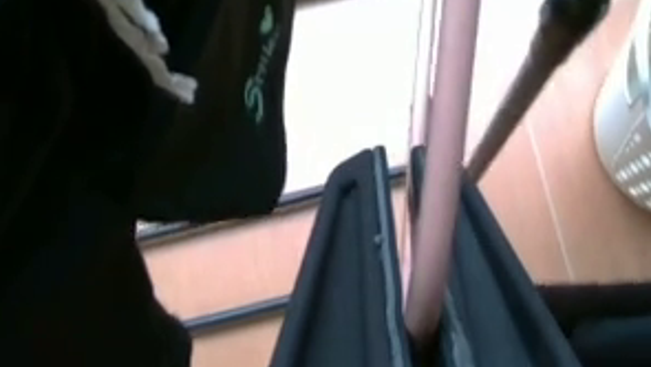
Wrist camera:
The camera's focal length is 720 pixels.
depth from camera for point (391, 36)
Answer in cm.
127.4 centimetres.
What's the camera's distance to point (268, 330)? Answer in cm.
About 117.6 centimetres.
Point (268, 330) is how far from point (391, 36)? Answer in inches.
21.6 inches or so.
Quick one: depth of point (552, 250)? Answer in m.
Point (552, 250) sits about 1.165 metres away.
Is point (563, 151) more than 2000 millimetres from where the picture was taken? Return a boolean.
false
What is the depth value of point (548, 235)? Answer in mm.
Depth: 1171 millimetres.
